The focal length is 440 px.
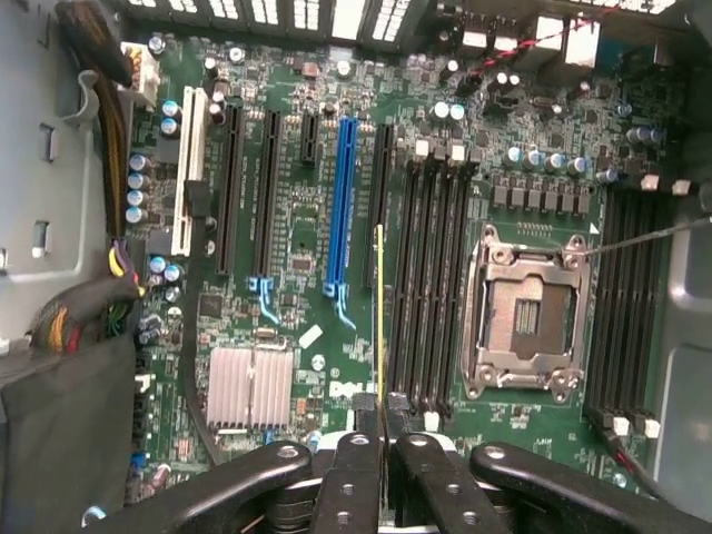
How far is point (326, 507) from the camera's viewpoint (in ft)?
0.26

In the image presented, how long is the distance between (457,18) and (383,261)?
5.38 inches

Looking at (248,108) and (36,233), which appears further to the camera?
(248,108)

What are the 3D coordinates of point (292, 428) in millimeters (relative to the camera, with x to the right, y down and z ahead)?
(-36, 89, 249)

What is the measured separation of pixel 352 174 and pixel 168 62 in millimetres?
115

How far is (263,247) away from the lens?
233mm

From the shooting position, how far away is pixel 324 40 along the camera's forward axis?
0.780 feet

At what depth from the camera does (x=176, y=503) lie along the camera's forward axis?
0.08 m

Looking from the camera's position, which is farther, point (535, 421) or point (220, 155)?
point (535, 421)

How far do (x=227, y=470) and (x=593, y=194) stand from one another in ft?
0.85

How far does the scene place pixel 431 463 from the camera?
98 millimetres

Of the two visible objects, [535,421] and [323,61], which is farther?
[535,421]

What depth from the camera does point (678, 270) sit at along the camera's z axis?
26.8 centimetres

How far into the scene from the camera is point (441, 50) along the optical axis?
0.810ft

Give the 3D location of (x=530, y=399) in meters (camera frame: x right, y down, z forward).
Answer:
(0.106, 0.077, 0.264)

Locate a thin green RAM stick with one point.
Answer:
(379, 323)

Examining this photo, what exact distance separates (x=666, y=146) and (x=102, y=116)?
1.044 ft

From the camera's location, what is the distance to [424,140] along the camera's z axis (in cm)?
24.5
